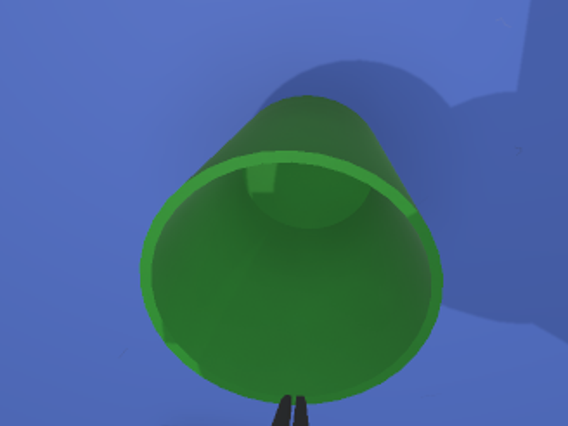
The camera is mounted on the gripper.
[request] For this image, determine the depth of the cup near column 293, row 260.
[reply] 0.229 meters
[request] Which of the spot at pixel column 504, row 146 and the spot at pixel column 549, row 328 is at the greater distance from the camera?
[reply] the spot at pixel column 549, row 328
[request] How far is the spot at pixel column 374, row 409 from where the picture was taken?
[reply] 0.289 meters
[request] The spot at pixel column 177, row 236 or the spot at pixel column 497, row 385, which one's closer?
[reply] the spot at pixel column 177, row 236
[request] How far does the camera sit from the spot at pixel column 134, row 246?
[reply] 0.260 meters
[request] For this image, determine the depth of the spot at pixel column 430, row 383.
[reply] 0.280 meters
